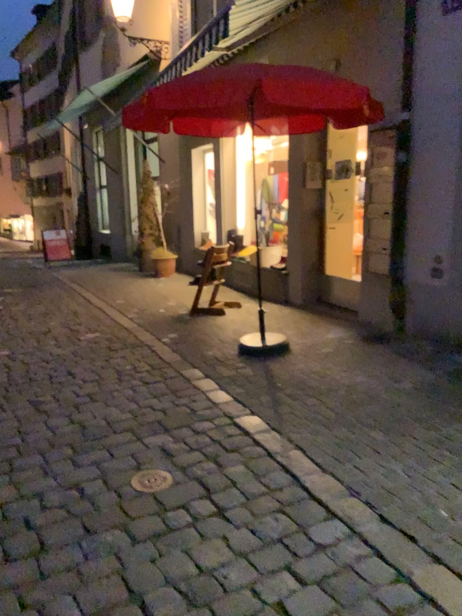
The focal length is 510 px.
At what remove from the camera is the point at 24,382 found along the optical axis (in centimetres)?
363

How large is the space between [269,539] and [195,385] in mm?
1690

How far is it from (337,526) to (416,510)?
0.34m

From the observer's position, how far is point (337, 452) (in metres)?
2.56

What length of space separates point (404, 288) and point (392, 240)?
0.42m

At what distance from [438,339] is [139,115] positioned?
281cm

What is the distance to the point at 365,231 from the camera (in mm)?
4562

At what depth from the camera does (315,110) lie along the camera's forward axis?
10.6 feet

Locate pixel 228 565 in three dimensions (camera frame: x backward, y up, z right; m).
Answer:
(-1.81, -0.94, -0.01)

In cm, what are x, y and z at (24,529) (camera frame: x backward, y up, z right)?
(-201, -90, -81)

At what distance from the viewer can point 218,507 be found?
215 centimetres

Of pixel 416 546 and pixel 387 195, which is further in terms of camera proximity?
pixel 387 195

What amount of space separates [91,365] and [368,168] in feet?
9.41

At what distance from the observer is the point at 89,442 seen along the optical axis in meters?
2.73

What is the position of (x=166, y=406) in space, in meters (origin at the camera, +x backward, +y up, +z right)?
(-3.22, -0.66, -0.40)

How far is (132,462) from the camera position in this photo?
2.54 meters

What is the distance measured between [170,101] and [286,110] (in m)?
0.74

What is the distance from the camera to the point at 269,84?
3.14m

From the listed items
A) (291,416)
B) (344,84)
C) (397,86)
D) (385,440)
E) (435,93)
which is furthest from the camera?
(397,86)

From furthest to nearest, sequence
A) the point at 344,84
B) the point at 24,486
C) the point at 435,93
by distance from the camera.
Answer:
the point at 435,93
the point at 344,84
the point at 24,486

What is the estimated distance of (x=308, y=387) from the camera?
3.38 m

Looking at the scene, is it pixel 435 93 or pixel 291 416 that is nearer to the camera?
pixel 291 416

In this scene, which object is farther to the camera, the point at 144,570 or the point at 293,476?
the point at 293,476
